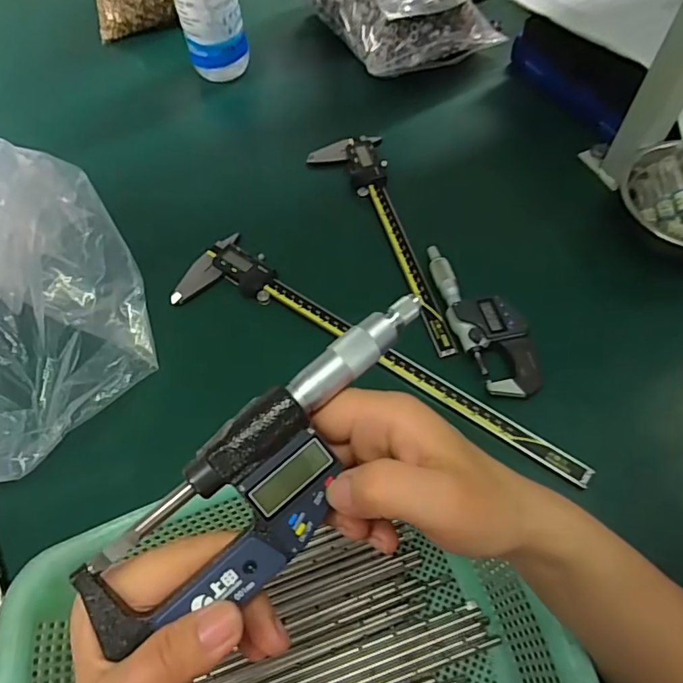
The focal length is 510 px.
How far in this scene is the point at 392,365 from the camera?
42.4cm

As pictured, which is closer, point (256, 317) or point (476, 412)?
point (476, 412)

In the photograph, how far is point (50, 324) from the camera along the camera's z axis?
0.407 m

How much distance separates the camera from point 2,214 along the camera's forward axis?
0.470 m

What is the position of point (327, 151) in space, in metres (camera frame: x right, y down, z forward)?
(-0.015, -0.200, 0.567)

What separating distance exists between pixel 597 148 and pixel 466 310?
10.61 inches

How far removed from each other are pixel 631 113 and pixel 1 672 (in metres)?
0.624

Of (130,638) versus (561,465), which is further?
(561,465)

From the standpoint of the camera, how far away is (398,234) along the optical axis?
0.500m

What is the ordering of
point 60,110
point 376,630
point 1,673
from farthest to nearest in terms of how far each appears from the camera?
point 60,110 → point 376,630 → point 1,673

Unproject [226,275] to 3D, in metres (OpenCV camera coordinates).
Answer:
(-0.107, -0.059, 0.480)

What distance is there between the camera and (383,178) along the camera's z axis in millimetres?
534

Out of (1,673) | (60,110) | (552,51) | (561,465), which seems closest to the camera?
(1,673)

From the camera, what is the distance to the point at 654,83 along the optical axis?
0.446 m

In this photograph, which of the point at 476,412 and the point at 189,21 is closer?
the point at 476,412

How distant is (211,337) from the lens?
1.512 feet

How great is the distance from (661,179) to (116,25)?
681 mm

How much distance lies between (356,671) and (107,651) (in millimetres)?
184

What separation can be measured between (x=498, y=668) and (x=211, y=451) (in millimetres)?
241

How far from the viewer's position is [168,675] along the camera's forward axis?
0.161 meters

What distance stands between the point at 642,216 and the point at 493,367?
7.74 inches

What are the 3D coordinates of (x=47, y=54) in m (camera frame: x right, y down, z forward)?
(-0.415, -0.399, 0.759)

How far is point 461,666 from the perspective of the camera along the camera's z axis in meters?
0.298
